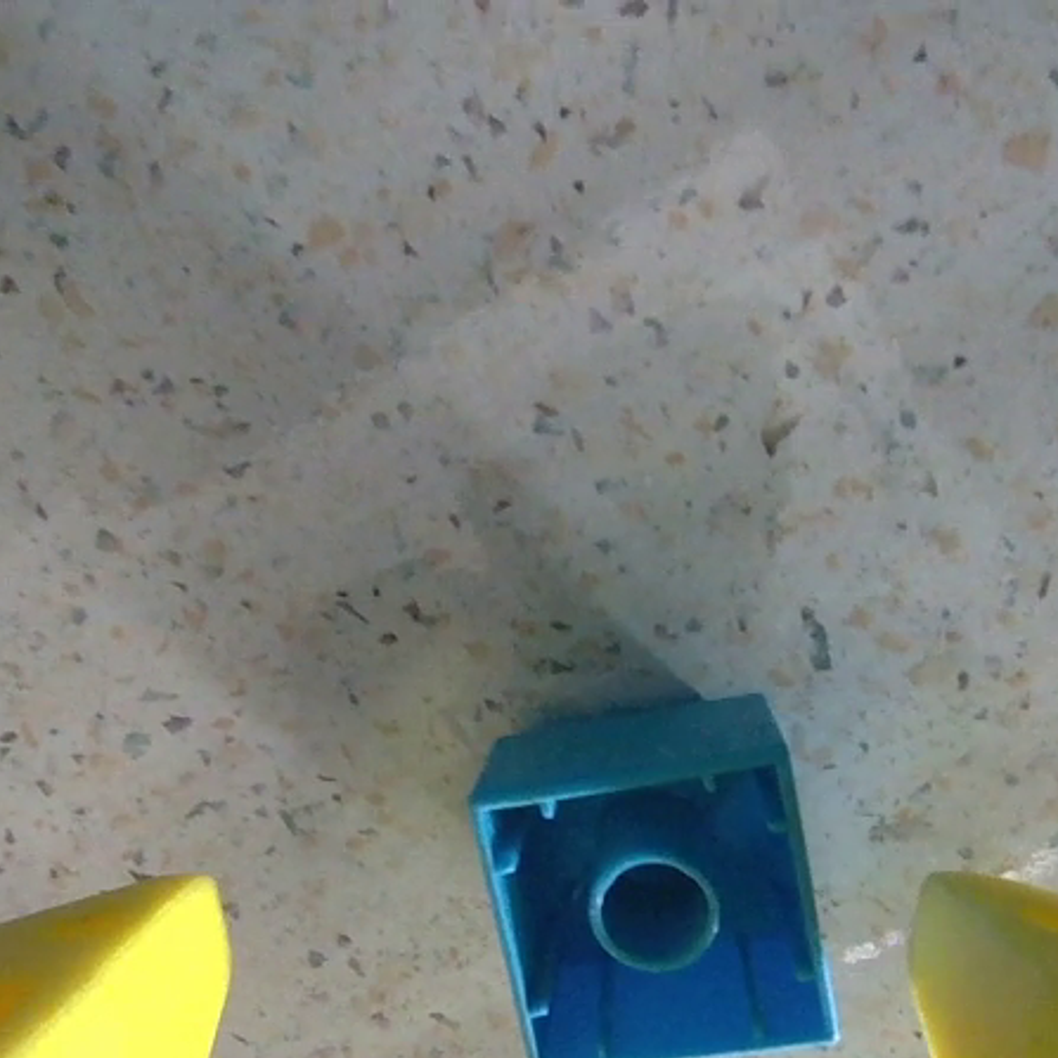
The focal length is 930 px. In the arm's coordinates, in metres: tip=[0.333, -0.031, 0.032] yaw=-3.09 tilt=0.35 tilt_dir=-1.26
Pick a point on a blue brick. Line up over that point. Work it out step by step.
Blue brick: at (640, 834)
Spot straight below the gripper: (572, 890)
Offset right in the image: about 0.007 m
Offset up in the image: about 0.008 m
Image right, in the arm's axes = (cos(yaw), sin(yaw)) = (cos(-3.09), sin(-3.09)) = (-0.999, -0.052)
Image up, in the arm's axes = (-sin(yaw), cos(yaw)) = (0.052, -0.999)
Move = offset right * image right + offset up * image up = 0.007 * (-0.999, -0.052) + 0.008 * (0.052, -0.999) = (-0.007, -0.008) m
Goal = tip + move = (0.333, -0.031) + (-0.007, -0.008) = (0.326, -0.039) m
Length of the move = sqrt((-0.007)^2 + (-0.008)^2) = 0.011 m
Lined up already (within 0.02 m)? 0.011 < 0.02, so yes
